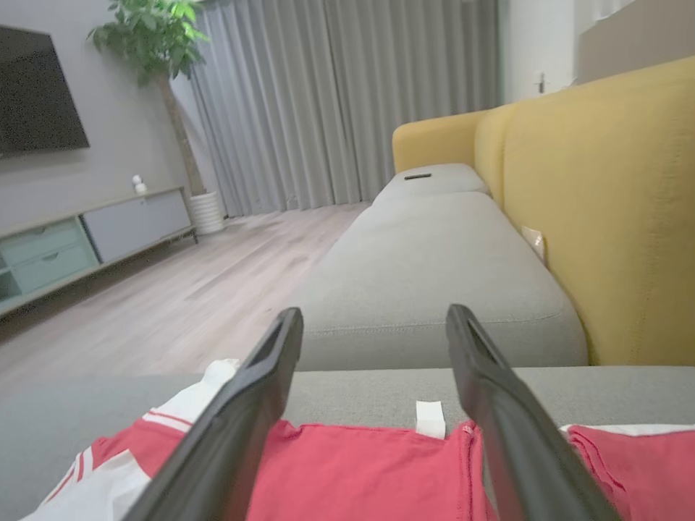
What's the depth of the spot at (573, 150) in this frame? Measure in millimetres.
approximately 645 mm
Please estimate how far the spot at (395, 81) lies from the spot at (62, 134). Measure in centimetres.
approximately 267.3 cm
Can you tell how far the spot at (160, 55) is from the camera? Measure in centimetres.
approximately 309.9 cm
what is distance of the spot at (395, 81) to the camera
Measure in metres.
approximately 3.476 m
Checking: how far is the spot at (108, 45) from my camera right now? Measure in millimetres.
approximately 2929 mm
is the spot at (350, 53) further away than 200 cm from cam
yes
